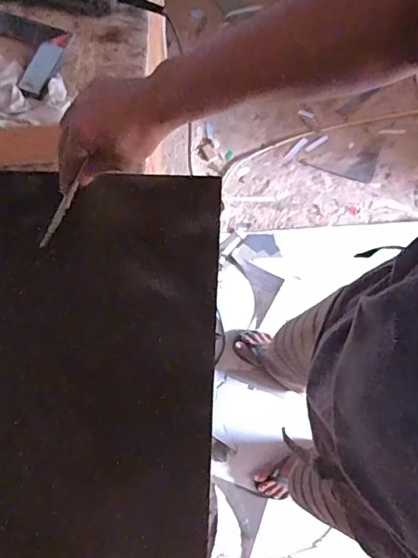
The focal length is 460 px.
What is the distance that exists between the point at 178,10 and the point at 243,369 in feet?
3.828

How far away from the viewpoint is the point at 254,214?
4.869 ft

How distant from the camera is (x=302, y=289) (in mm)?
1386

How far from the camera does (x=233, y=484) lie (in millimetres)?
1246

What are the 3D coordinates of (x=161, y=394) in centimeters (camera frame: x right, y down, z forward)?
(-5.8, 14.4, 55.8)

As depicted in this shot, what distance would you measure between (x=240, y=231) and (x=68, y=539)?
1.096 meters

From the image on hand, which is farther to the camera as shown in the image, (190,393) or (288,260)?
(288,260)

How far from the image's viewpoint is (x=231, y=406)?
4.302 ft

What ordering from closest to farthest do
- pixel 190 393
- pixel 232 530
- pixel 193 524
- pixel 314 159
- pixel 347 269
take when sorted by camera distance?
pixel 193 524 < pixel 190 393 < pixel 232 530 < pixel 347 269 < pixel 314 159

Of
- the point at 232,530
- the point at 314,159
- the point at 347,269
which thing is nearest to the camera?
the point at 232,530

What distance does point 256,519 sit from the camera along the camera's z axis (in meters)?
1.219

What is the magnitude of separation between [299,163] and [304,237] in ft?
0.890

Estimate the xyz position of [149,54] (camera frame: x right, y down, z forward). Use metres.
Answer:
(-0.094, -0.343, 0.746)

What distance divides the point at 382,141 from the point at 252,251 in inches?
22.05

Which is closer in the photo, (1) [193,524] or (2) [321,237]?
(1) [193,524]

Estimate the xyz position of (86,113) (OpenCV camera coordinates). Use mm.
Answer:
(-121, -162, 468)

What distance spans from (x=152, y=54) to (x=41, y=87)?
0.600 ft

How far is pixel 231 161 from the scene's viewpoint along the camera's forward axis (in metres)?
1.567

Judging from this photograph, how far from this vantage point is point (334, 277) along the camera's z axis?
138.8 centimetres

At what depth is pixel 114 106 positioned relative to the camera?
1.535 ft

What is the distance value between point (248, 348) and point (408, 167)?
2.577 feet

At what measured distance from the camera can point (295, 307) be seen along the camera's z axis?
1.370 metres

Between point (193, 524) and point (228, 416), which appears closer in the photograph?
point (193, 524)
